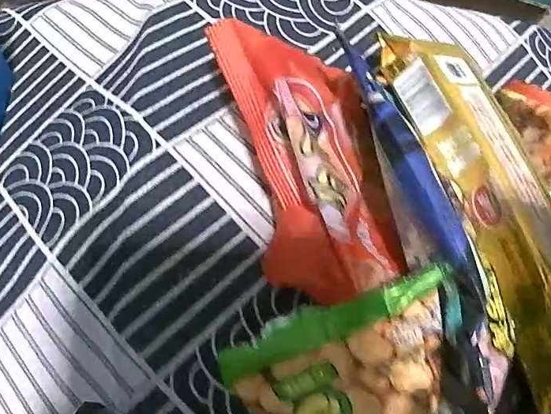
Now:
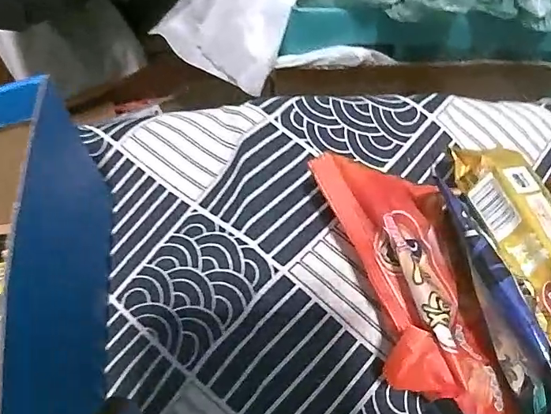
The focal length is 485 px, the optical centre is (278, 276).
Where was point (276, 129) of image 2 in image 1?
[189, 8]
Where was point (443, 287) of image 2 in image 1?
[343, 170]
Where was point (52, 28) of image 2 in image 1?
out of view
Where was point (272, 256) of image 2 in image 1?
[157, 130]
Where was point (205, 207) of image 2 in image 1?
[100, 83]
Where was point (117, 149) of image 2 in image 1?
[25, 29]
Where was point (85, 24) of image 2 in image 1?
out of view
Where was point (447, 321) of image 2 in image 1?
[340, 204]
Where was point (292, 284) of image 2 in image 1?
[174, 160]
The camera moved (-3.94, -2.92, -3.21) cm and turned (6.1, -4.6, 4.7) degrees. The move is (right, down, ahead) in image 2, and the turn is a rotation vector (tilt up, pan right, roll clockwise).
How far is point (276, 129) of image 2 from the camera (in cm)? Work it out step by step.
In image 1: (189, 8)
Lens distortion: too large to triangulate
Estimated depth ≈ 28.7 cm
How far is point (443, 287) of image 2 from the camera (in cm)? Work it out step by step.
In image 1: (343, 170)
Lens distortion: too large to triangulate
Estimated depth ≈ 20.7 cm
